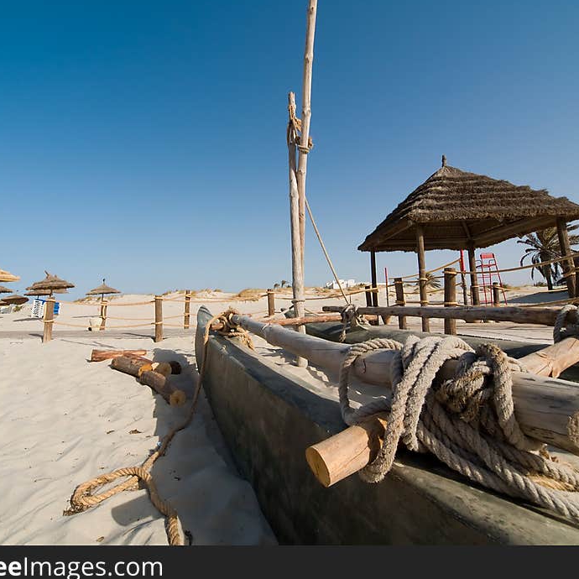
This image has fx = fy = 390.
is pixel (551, 419) more distant from the lens than the wooden post @ (295, 227)
Answer:
No
From the camera, how far is the thick rope @ (143, 470) in m? Use a full sentence.
Answer:
From where the picture was taken, the thick rope @ (143, 470) is about 1.96 meters away.
Taking 2.2 meters as the threshold, is pixel (482, 404) beyond it from the camera?
Answer:
No
Tell me if pixel (527, 440) is beyond 2 meters from the camera.
Answer:
No
Find the depth of pixel (327, 452). (Unit: m) Use a full sentence.
Answer:
The z-distance from the camera to pixel (327, 452) is 1.19 meters.
